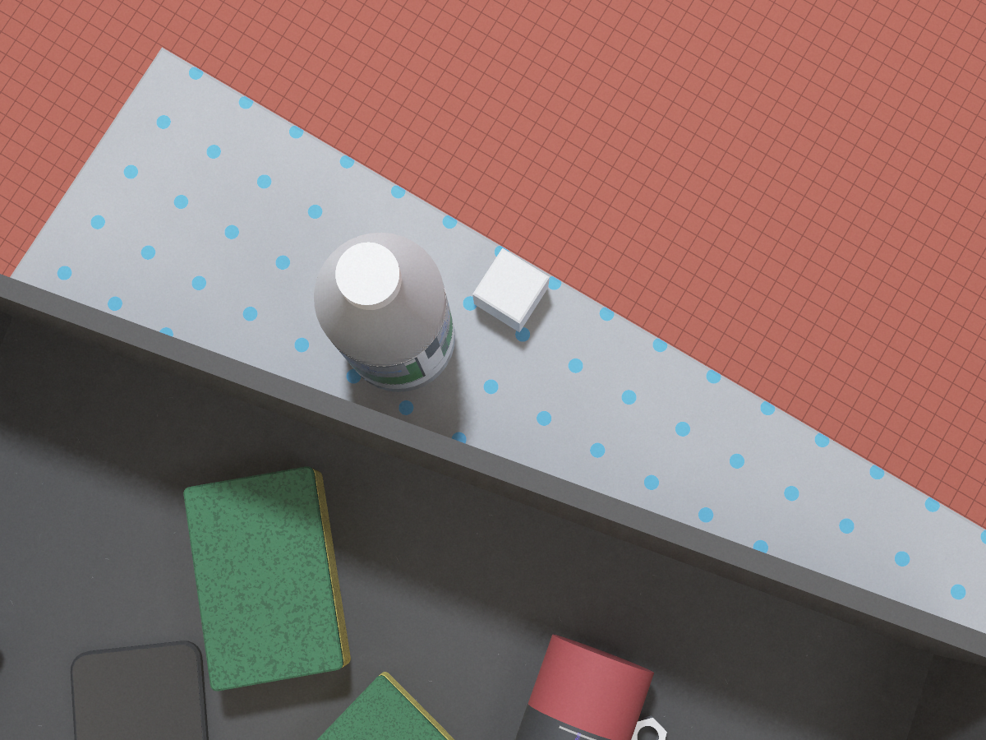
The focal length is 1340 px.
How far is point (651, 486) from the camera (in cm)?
79.0
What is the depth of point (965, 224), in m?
1.755
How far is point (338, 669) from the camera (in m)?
0.775
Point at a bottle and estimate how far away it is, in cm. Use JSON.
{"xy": [386, 311], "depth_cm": 64.7}
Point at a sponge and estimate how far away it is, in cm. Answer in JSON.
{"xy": [266, 578], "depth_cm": 74.4}
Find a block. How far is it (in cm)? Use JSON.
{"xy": [510, 289], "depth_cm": 77.5}
